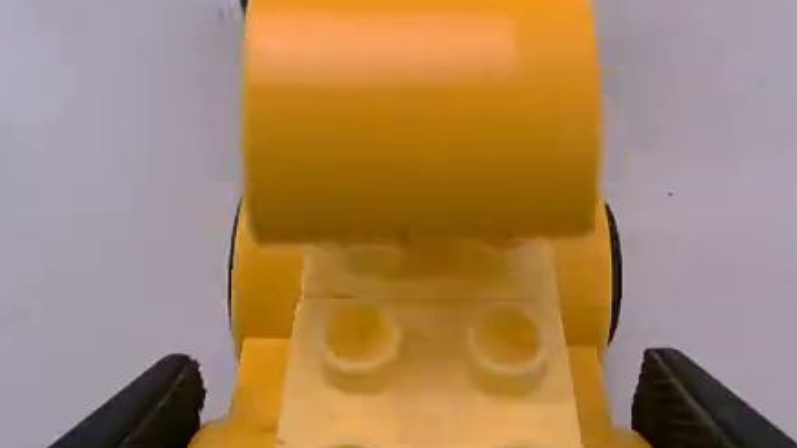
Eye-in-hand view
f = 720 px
the curved yellow block at pixel (421, 108) gripper-relative location ... 1 millimetre to the left / 48 millimetres up / 15 millimetres back.
